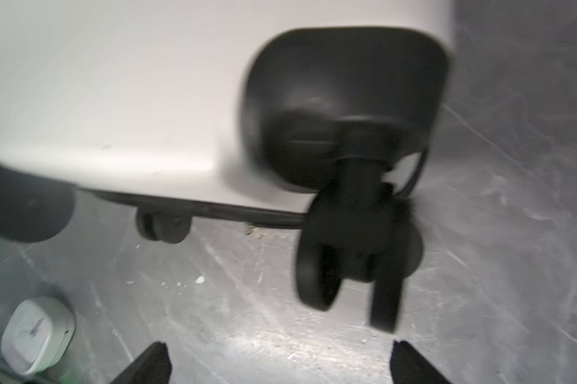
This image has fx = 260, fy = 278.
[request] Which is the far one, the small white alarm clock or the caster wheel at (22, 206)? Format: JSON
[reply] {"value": "small white alarm clock"}
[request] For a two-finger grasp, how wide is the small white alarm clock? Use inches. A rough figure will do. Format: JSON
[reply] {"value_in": 4}
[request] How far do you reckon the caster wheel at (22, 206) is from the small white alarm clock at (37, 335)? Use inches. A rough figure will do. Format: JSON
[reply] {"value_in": 13}
